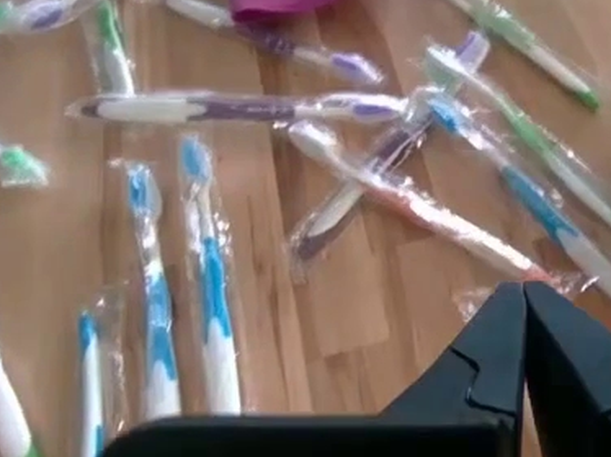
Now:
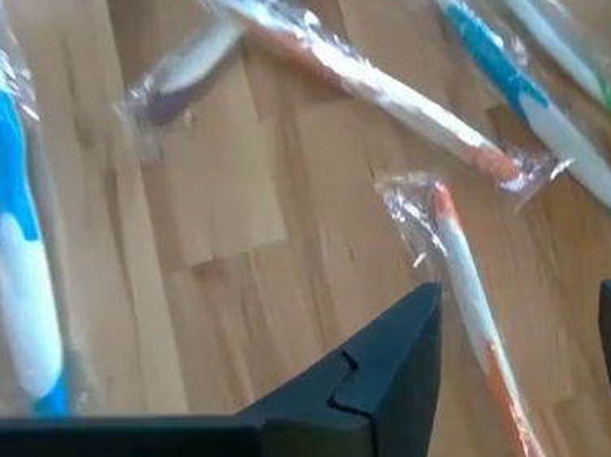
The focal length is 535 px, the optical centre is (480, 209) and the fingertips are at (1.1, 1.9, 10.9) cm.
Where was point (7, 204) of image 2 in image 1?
[213, 313]
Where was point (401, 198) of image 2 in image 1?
[471, 307]
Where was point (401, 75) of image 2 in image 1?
[471, 219]
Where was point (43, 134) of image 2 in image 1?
[234, 266]
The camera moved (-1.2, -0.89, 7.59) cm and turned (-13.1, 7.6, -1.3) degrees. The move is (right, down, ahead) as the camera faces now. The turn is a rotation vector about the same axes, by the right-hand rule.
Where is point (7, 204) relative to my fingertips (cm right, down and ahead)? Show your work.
Same point in image 1: (213, 313)
Lens distortion: small
Without the rotation = (213, 313) rotated by (13.1, -7.6, 1.3) degrees = (122, 185)
Disparity in x = 122 - 7 = 115 px
Pixels from centre = 122 - 480 = -358 px
Depth = (focal length × move right - pixels from centre × move ahead) / disparity = (535 × (-1.2) - (-358) × 7.59) / 115 = (-642 - (-2717.22)) / 115 = 2075.22 / 115 = 18.0 cm
Right of the camera ≈ -16.1 cm
Down from the camera ≈ -0.2 cm
Offset = (right, down, depth) - fingertips = (-16.1, -0.2, 18.0) - (1.1, 1.9, 10.9) = (-17.2, -2.1, 7.1) cm
Between the fingers? no
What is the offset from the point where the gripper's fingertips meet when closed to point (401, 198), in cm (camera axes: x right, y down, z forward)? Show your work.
Same point in image 1: (471, 307)
Lens distortion: small, but the parallax is too slight for a reliable depth
Depth by eye ≈ 20.4 cm
Right of the camera = (x - centre x) × depth / focal length = (401 - 480) × 20.4 / 535 = -3.0 cm
Down from the camera = (y - centre y) × depth / focal length = (198 - 209) × 20.4 / 535 = -0.4 cm
Offset = (right, down, depth) - fingertips = (-3.0, -0.4, 20.4) - (1.1, 1.9, 10.9) = (-4.1, -2.3, 9.5) cm
Between the fingers? no
